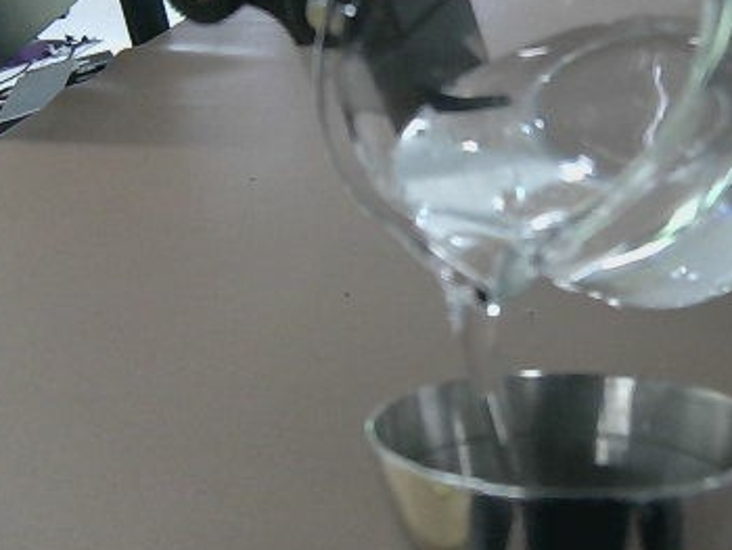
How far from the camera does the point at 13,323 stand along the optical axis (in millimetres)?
513

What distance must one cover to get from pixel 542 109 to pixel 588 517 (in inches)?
1.82

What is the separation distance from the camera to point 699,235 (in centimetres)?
11.8

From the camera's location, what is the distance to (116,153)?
708 mm

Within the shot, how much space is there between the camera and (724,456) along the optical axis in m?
0.12

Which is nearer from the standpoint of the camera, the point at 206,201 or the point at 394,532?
the point at 394,532

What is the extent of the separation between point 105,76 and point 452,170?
814 mm

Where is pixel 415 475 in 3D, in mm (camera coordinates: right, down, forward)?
(5, 22, 106)

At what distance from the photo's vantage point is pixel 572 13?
0.11 m

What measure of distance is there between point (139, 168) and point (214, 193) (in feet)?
0.27

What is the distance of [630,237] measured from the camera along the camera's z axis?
11.6cm

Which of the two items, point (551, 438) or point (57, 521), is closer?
point (551, 438)

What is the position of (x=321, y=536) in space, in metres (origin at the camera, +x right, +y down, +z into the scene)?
(-0.015, 0.092, 0.348)

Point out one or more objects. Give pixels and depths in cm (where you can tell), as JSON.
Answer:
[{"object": "steel measuring cup", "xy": [569, 471], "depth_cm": 13.6}, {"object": "clear glass beaker", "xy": [538, 95]}]

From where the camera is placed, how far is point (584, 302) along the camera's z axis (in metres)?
0.45

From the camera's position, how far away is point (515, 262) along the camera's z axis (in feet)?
0.38

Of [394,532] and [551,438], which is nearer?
[551,438]

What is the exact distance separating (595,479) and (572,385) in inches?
0.54
